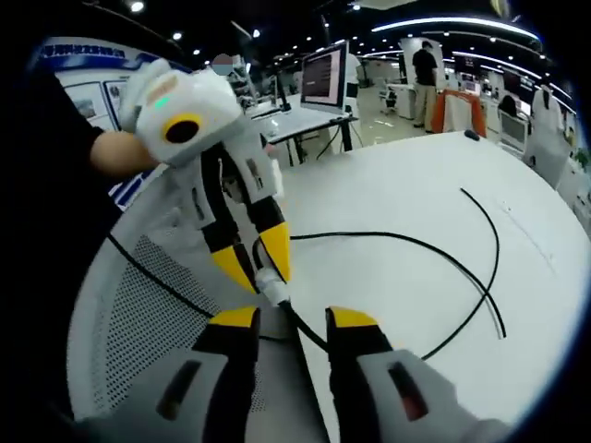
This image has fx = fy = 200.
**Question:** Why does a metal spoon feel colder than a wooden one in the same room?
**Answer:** Metal conducts heat away from your hand faster than wood does.

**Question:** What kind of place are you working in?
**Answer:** It looks like an open office or lab with desks and ceiling lights.

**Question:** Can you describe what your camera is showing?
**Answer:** A white hand-held gripper with yellow-tipped fingers is holding a pale fitting on a black cable above a white table, with another pair of yellow-tipped fingers in the foreground and an office behind.

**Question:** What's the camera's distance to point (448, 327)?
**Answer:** 18.3 centimetres

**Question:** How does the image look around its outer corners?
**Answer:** Dark and curved, like a fisheye view

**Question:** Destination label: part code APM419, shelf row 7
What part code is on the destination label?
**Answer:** APM419

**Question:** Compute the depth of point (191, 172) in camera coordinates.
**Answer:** 13.9 centimetres

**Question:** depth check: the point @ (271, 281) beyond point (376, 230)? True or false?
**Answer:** False

